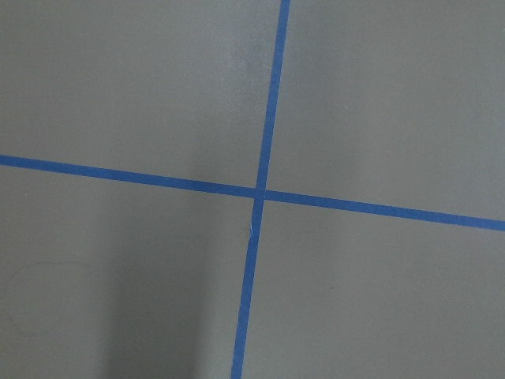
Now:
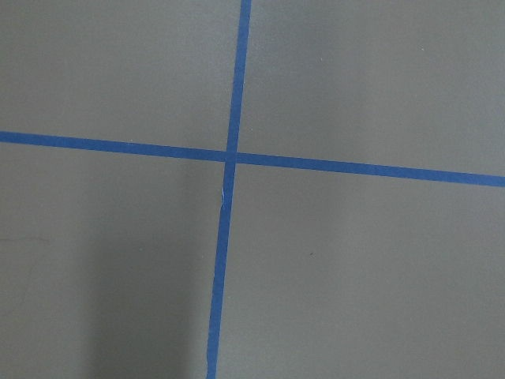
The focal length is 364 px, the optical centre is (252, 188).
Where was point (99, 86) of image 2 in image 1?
[140, 123]
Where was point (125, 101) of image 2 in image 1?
[164, 138]
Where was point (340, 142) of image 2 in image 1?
[360, 184]
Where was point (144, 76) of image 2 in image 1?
[182, 116]
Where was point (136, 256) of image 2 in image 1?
[167, 283]
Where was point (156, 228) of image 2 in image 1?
[188, 258]
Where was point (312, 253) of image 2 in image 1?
[331, 287]
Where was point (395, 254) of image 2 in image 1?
[409, 291]
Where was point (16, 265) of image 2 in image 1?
[54, 288]
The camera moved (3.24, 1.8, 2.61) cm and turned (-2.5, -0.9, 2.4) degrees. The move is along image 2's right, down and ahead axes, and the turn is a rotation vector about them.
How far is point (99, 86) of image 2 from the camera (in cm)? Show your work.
Match in image 1: (140, 123)
Lens distortion: small
Corrected for the turn = (140, 123) rotated by (2.5, 0.9, -2.4) degrees = (142, 111)
Parallax in x = 142 - 99 = 43 px
Pixels from centre = 142 - 252 = -110 px
Depth = (focal length × move right - pixels from centre × move ahead) / parallax = (364 × 3.24 - (-110) × 2.61) / 43 = (1179.36 - (-287.1)) / 43 = 1466.46 / 43 = 34.1 cm
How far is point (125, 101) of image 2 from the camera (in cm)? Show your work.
Match in image 1: (164, 138)
Lens distortion: small
Corrected for the turn = (164, 138) rotated by (2.5, 0.9, -2.4) degrees = (167, 126)
Parallax in x = 167 - 125 = 42 px
Pixels from centre = 167 - 252 = -85 px
Depth = (focal length × move right - pixels from centre × move ahead) / parallax = (364 × 3.24 - (-85) × 2.61) / 42 = (1179.36 - (-221.85)) / 42 = 1401.21 / 42 = 33.4 cm
